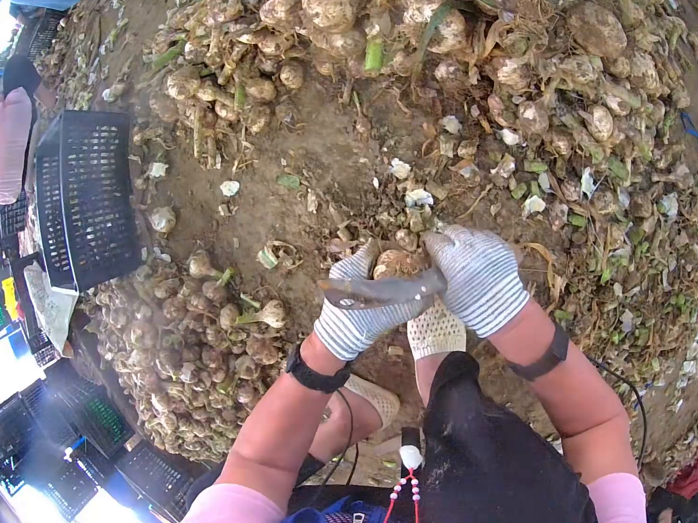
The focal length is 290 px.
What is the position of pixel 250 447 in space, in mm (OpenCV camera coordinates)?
(-113, 208, 262)

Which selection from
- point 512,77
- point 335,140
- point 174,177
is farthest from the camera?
point 174,177

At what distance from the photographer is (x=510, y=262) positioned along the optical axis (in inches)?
9.56

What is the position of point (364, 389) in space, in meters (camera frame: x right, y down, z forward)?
(0.027, 0.241, 0.507)

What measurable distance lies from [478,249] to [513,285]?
2.18 inches

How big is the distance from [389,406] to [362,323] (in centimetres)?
33.6

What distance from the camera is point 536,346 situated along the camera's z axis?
22.4 cm

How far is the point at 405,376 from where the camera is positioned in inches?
20.49

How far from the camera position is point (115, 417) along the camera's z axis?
2.837 feet

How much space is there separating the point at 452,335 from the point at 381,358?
159 millimetres

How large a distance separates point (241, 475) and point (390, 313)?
0.25 m

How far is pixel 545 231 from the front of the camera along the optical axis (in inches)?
15.08

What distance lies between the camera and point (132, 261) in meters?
0.61

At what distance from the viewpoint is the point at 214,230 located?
55.2 cm

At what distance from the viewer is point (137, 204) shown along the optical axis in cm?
57.7

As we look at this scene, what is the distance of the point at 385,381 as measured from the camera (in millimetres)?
534

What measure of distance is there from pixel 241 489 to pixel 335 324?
0.20 metres

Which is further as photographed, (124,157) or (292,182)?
(124,157)

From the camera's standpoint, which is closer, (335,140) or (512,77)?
(512,77)

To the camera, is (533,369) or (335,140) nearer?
(533,369)

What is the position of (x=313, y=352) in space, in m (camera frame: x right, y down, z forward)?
(-0.034, 0.088, 0.270)

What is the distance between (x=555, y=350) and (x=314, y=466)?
0.43m

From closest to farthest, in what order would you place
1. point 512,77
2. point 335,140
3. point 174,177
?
point 512,77 → point 335,140 → point 174,177
